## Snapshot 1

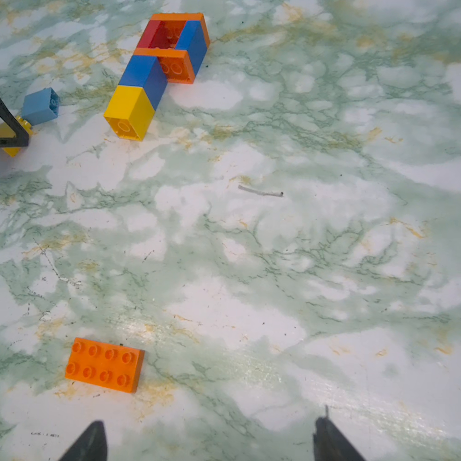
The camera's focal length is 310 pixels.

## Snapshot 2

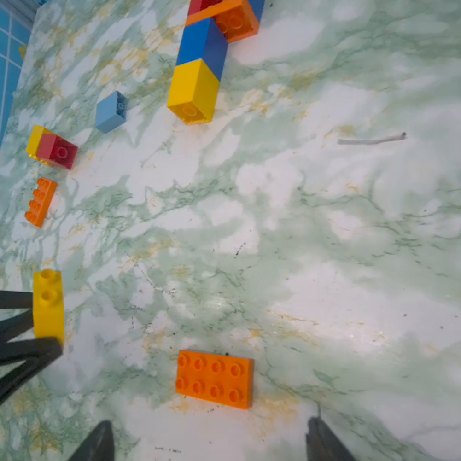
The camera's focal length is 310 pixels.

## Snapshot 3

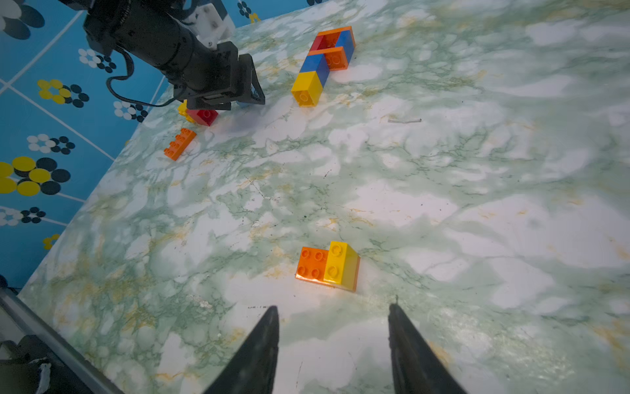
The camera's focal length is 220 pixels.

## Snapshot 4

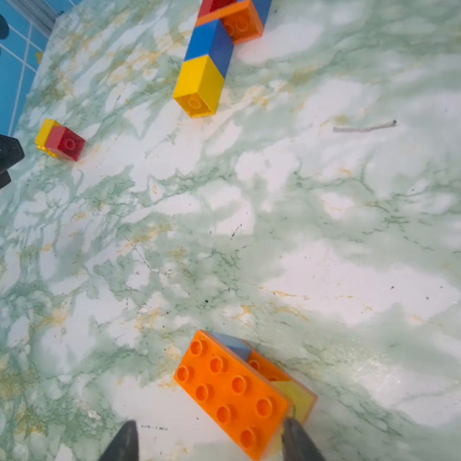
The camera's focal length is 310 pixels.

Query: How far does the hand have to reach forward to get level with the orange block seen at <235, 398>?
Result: 0.052 m.
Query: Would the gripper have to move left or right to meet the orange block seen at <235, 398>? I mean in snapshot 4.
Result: Right.
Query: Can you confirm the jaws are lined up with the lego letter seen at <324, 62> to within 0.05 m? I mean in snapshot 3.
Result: No.
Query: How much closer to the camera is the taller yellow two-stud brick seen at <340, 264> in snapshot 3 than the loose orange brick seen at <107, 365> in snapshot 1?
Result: 0.071 m.
